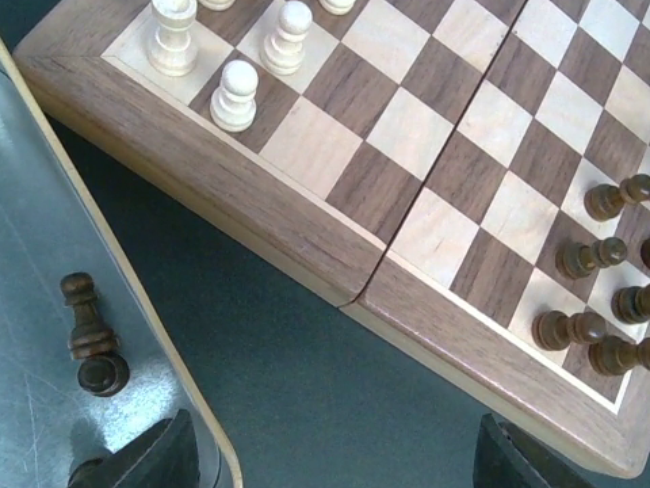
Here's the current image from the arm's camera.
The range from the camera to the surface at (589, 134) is 24.4 centimeters.
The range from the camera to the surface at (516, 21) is 24.5 centimeters.
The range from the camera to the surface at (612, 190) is 22.4 centimeters.
